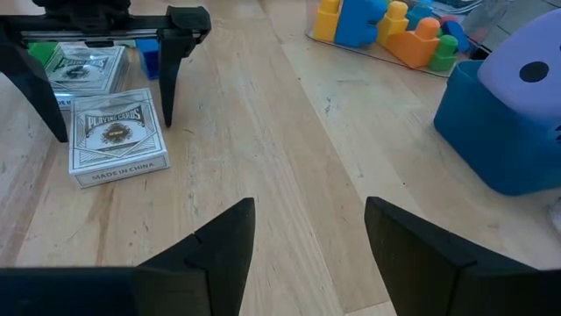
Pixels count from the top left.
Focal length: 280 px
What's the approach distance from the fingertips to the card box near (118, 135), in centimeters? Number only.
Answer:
12.0
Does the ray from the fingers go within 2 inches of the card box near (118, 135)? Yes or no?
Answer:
No
